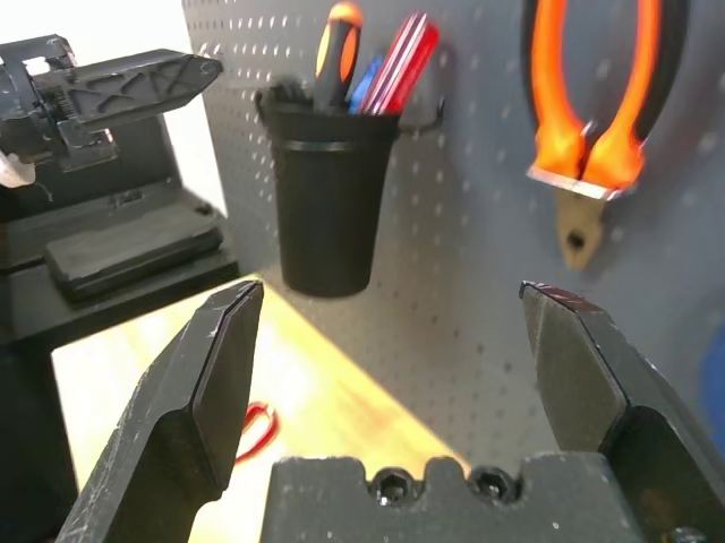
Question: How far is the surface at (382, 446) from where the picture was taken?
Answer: 430 millimetres

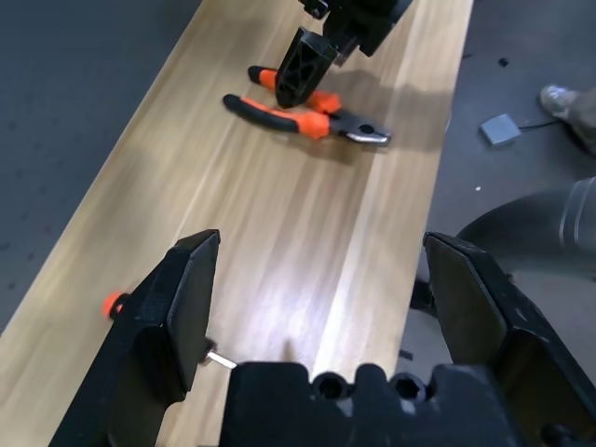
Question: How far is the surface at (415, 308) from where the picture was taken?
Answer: 802 millimetres

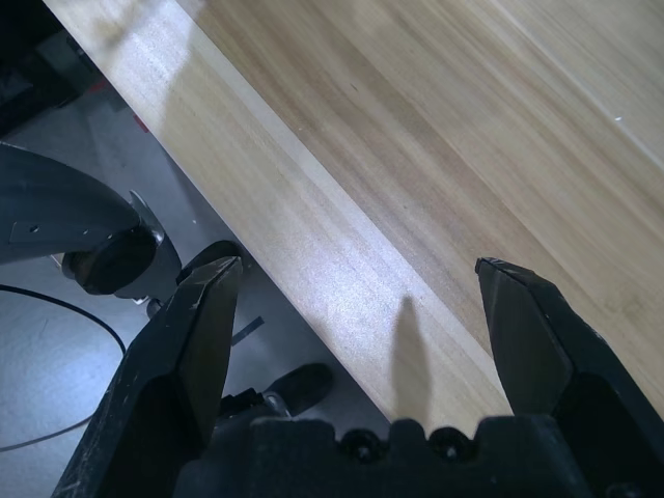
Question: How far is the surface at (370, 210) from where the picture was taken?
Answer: 193 millimetres

